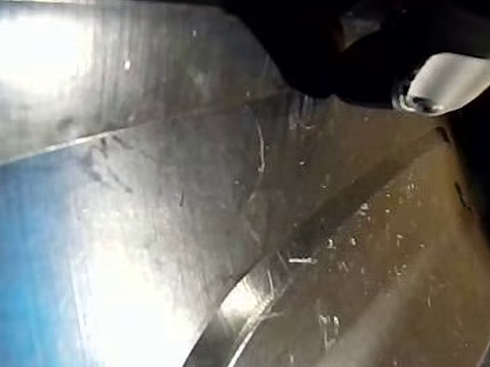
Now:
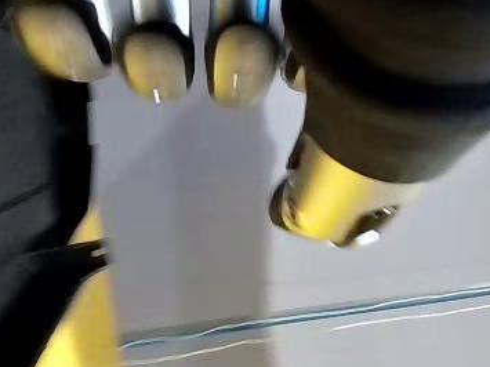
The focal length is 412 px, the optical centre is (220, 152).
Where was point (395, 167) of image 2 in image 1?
on the gripper
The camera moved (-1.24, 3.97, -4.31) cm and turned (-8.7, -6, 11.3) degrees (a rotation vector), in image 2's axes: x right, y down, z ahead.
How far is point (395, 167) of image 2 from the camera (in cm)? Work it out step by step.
In image 1: it moves with the camera, so can't triangulate
Estimated depth ~ 7.5 cm
